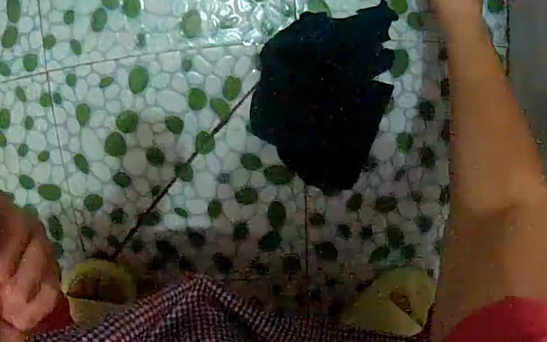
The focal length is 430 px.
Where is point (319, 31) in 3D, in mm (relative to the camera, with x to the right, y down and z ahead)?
(54, -161, 468)

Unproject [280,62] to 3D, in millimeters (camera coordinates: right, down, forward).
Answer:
(9, -125, 478)

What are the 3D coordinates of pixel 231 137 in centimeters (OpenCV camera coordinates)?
(-4.9, -4.0, 50.3)

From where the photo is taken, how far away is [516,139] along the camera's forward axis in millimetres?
302

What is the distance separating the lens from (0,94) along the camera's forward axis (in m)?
0.47

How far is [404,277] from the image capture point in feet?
1.85

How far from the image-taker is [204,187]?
52.0 centimetres

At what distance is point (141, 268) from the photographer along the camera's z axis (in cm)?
55.6

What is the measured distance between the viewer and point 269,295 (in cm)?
56.5

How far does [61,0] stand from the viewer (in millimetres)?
443

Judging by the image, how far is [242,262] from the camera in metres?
0.55

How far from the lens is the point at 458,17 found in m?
0.37
